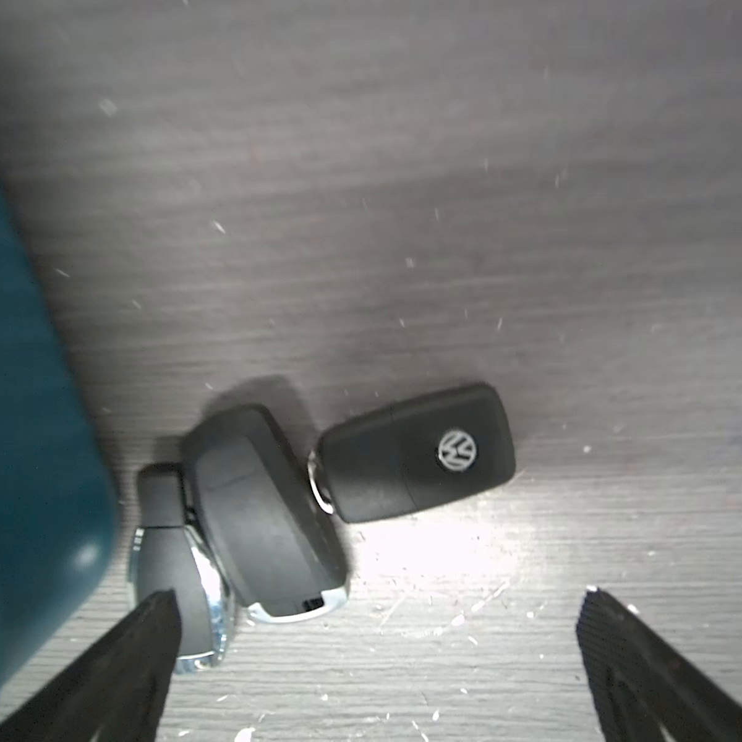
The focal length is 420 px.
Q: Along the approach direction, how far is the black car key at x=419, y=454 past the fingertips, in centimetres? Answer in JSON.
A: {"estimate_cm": 4.6}
